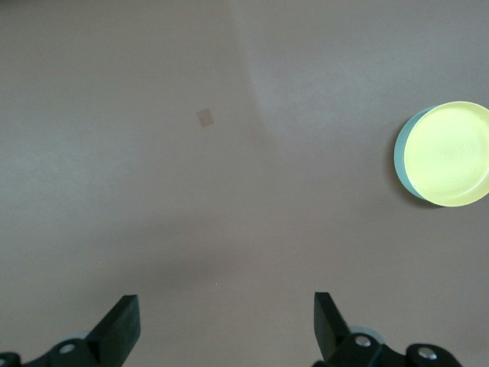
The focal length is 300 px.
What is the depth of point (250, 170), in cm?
55.3
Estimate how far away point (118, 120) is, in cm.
54.2
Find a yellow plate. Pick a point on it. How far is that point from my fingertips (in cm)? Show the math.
Where the fingertips would meet: pixel (228, 298), depth ~ 16.4 cm
Yellow plate: pixel (447, 144), depth ~ 54.7 cm
Ahead = object depth - fingertip depth = 54.7 - 16.4 = 38.3 cm
Right of the fingertips ~ 38.4 cm
Down from the fingertips ~ -14.0 cm
Straight-line distance = sqrt(ahead**2 + right**2 + down**2) = sqrt(38.3**2 + 38.4**2 + (-14.0)**2) = 56.0 cm
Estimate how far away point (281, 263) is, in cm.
57.2
